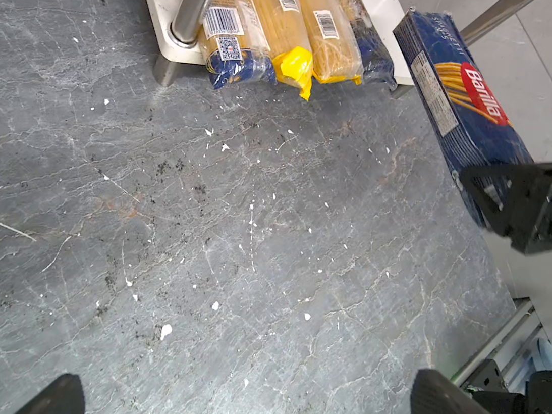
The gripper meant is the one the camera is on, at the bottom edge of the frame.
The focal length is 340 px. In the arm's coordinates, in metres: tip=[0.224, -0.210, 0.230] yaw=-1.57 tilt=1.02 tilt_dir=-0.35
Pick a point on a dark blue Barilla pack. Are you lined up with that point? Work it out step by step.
Dark blue Barilla pack: pixel (477, 134)
Going straight down, the gripper lands at: (110, 388)
Gap right in the image ≈ 0.293 m
Gap up in the image ≈ 0.214 m
Image right, in the arm's axes = (cos(yaw), sin(yaw)) = (cos(-1.57), sin(-1.57)) = (0.001, -1.000)
Image up, in the arm's axes = (-sin(yaw), cos(yaw)) = (1.000, 0.001)
Move = gap right × image right + gap up × image up = 0.293 × (0.001, -1.000) + 0.214 × (1.000, 0.001) = (0.214, -0.293) m
Target = tip + move = (0.224, -0.210) + (0.214, -0.293) = (0.438, -0.503) m
Length of the move = √(0.214² + (-0.293)²) = 0.363 m
Lined up (within 0.02 m)? 0.363 ≥ 0.02, so no
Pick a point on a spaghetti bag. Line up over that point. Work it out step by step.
Spaghetti bag: pixel (376, 60)
Going straight down, the gripper lands at: (110, 388)
Gap right in the image ≈ 0.251 m
Gap up in the image ≈ 0.350 m
Image right, in the arm's axes = (cos(yaw), sin(yaw)) = (cos(-1.57), sin(-1.57)) = (0.001, -1.000)
Image up, in the arm's axes = (-sin(yaw), cos(yaw)) = (1.000, 0.001)
Move = gap right × image right + gap up × image up = 0.251 × (0.001, -1.000) + 0.350 × (1.000, 0.001) = (0.350, -0.251) m
Target = tip + move = (0.224, -0.210) + (0.350, -0.251) = (0.574, -0.461) m
Length of the move = √(0.350² + (-0.251)²) = 0.431 m
Lined up before moving (within 0.02 m)? 0.431 ≥ 0.02, so no
